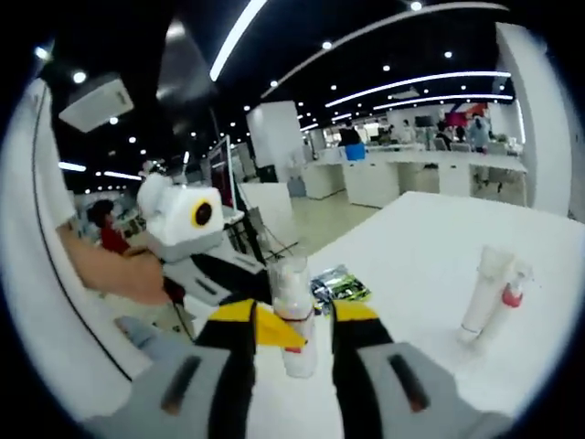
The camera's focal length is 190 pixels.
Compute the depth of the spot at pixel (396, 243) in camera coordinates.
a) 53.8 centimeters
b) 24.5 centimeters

a

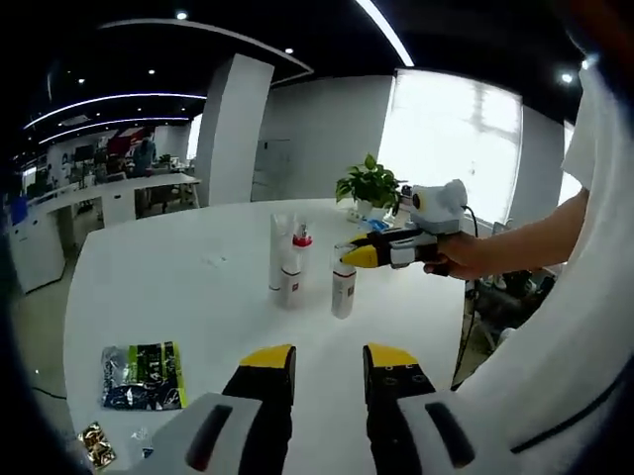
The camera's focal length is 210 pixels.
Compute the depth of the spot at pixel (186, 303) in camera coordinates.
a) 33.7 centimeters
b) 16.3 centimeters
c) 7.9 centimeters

a

